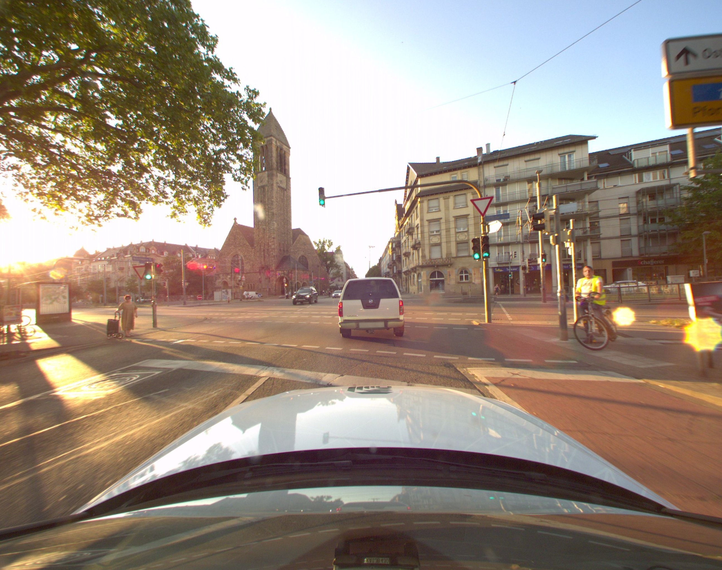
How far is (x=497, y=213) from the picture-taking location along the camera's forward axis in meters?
9.85

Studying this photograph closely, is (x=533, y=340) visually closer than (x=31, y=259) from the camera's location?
Yes

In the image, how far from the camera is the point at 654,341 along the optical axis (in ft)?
18.6

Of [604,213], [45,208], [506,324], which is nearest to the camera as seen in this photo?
[506,324]

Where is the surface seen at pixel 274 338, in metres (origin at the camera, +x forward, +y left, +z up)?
(8.29, 2.81, -1.66)

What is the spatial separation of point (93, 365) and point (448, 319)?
1080 cm

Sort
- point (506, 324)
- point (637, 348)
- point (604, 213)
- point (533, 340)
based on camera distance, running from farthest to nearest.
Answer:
point (604, 213), point (506, 324), point (533, 340), point (637, 348)

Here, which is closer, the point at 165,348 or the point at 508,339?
the point at 508,339

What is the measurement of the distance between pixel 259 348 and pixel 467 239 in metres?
37.1

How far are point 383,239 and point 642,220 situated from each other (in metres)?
33.4

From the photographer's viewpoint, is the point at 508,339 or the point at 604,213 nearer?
the point at 508,339

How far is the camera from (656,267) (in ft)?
131

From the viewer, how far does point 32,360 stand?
7.30 metres

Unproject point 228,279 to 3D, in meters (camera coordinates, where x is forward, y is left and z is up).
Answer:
(69.66, 35.45, 0.95)

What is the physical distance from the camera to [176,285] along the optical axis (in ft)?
241

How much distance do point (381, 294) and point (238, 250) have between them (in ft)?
247

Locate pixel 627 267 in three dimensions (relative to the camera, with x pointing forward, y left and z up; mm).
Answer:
(35279, -34126, 2001)

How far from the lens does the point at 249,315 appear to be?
1746 centimetres

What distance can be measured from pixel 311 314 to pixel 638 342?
533 inches

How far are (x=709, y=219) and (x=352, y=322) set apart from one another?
138 ft

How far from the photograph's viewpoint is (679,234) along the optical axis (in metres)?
32.8

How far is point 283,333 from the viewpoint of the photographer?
9012 millimetres

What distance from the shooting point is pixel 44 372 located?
5.78m
